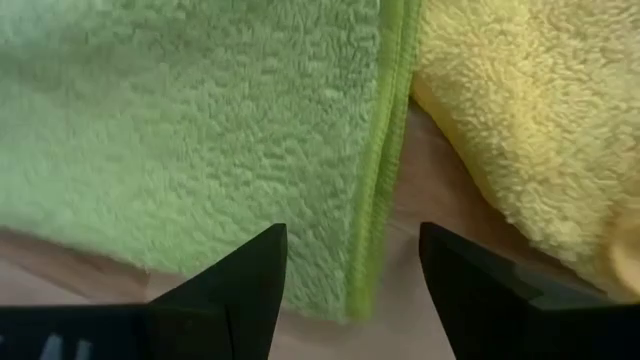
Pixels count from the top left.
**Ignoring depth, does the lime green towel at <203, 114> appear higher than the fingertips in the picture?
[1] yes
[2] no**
[1] yes

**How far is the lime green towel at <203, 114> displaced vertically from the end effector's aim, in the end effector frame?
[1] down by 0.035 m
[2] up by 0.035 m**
[2] up by 0.035 m

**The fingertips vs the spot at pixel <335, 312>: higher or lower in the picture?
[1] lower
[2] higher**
[2] higher

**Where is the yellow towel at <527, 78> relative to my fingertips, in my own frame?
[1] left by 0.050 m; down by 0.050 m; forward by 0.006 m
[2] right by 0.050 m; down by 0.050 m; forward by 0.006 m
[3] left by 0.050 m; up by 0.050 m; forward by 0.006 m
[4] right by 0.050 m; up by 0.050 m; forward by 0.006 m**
[4] right by 0.050 m; up by 0.050 m; forward by 0.006 m

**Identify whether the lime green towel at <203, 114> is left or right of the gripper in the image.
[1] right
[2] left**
[2] left

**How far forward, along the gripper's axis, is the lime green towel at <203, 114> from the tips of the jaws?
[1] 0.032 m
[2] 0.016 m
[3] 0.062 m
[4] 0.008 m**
[1] 0.032 m

